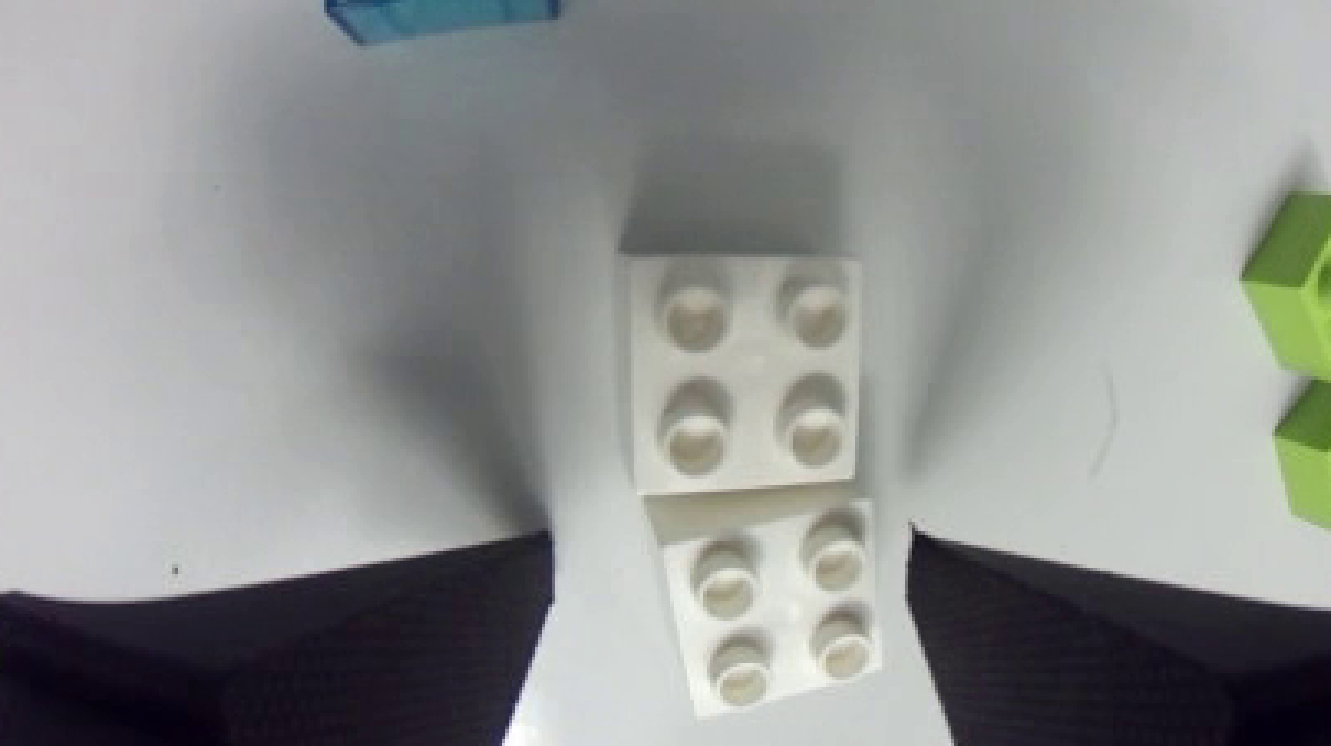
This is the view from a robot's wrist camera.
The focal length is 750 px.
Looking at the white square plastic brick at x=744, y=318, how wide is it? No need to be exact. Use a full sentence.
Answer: The breadth of the white square plastic brick at x=744, y=318 is about 3 centimeters.
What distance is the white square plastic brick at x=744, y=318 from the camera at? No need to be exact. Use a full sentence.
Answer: In this image, the depth of the white square plastic brick at x=744, y=318 is roughly 10 centimeters.
